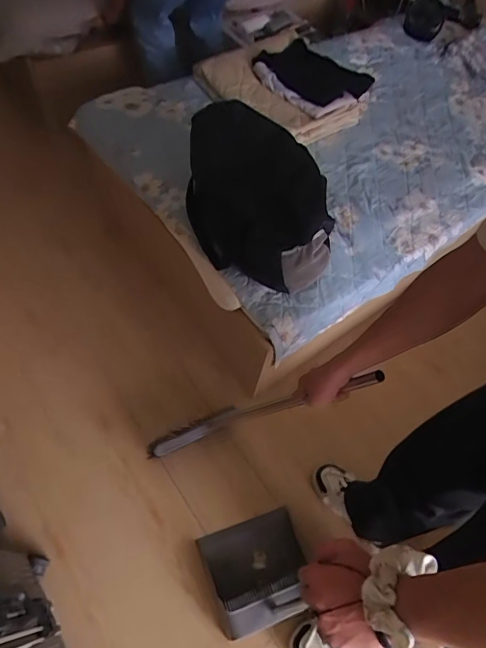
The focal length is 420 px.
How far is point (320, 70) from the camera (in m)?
1.295
